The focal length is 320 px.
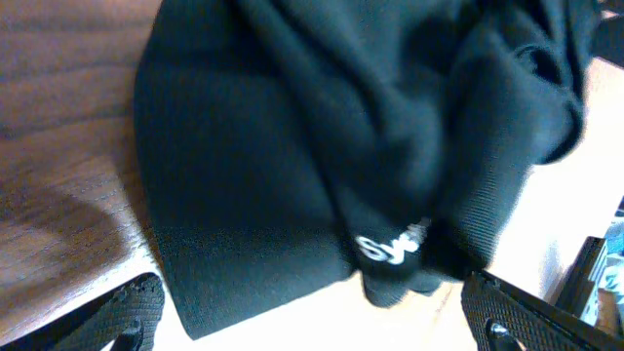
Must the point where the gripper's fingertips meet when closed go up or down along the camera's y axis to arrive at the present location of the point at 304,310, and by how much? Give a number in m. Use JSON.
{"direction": "down", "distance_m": 0.034}

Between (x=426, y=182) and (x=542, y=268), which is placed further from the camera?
(x=542, y=268)

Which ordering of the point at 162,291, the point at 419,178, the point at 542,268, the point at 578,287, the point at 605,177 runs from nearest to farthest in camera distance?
the point at 162,291 → the point at 419,178 → the point at 542,268 → the point at 578,287 → the point at 605,177

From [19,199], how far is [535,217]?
420mm

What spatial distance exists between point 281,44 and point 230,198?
2.43 inches

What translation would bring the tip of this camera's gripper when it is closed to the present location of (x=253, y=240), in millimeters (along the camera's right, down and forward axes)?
(-22, -9, 27)

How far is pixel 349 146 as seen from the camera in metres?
0.123

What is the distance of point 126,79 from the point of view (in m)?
0.103

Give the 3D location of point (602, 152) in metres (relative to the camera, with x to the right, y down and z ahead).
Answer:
(0.470, -0.038, 0.512)

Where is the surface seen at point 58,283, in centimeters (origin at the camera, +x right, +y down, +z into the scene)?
(-7.9, 3.3, 9.7)

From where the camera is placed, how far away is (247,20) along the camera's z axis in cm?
12.0

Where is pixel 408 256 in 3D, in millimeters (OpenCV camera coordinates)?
(36, 31, 123)

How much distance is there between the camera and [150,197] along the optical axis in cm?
11.0

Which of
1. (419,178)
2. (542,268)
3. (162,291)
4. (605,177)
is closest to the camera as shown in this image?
(162,291)

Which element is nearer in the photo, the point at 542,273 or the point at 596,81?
the point at 542,273

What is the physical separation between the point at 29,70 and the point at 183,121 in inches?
1.68

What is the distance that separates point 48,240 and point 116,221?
0.018m

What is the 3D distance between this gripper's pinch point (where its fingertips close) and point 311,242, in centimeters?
3.3

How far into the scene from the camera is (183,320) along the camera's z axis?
0.114 metres

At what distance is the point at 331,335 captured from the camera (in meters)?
0.170

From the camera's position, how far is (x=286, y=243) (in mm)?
125

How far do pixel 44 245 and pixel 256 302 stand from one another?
2.85 inches

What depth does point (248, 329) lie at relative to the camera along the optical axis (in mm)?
139

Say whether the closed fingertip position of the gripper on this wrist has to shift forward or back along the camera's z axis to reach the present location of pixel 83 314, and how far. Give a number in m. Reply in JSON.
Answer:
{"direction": "back", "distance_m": 0.029}

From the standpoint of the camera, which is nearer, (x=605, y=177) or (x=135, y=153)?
(x=135, y=153)

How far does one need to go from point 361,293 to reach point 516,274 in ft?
0.781

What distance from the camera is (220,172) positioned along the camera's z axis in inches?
4.62
